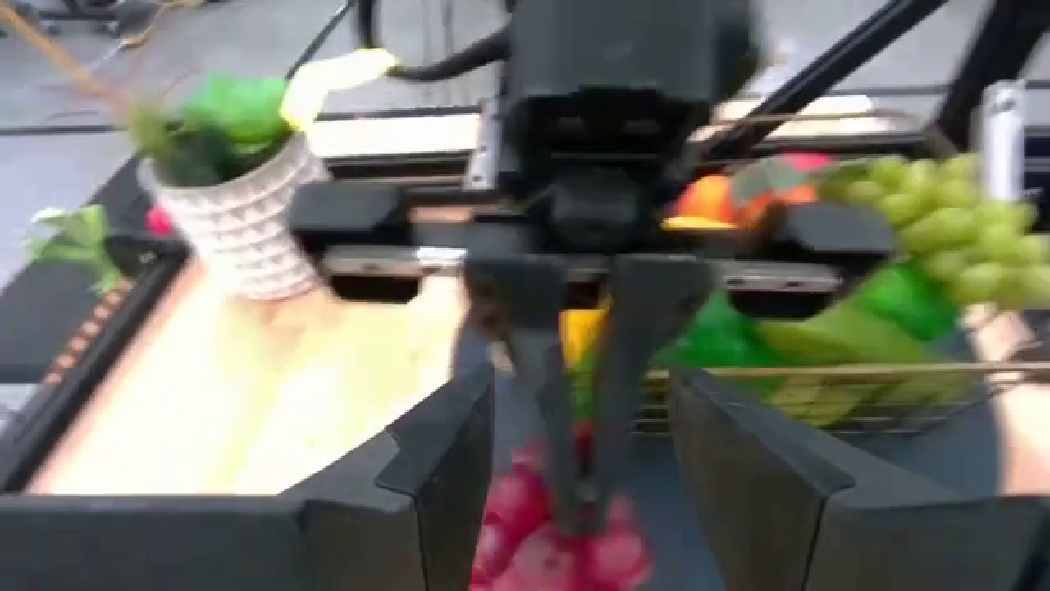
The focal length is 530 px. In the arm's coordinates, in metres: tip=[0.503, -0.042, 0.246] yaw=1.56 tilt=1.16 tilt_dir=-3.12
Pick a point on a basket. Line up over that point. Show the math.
Basket: at (840, 396)
Spot straight below the gripper: (581, 500)
Error right in the image: about 0.149 m
Error up in the image: about 0.107 m
Image right, in the arm's axes = (cos(yaw), sin(yaw)) = (cos(1.56), sin(1.56)) = (0.011, 1.000)
Image up, in the arm's axes = (-sin(yaw), cos(yaw)) = (-1.000, 0.011)
Move = error right * image right + error up * image up = 0.149 * (0.011, 1.000) + 0.107 * (-1.000, 0.011) = (-0.105, 0.150) m
Goal = tip + move = (0.503, -0.042) + (-0.105, 0.150) = (0.398, 0.108) m
Length of the move = sqrt((-0.105)^2 + 0.150^2) = 0.183 m
Lined up already (within 0.02 m)? 0.183 >= 0.02, so no
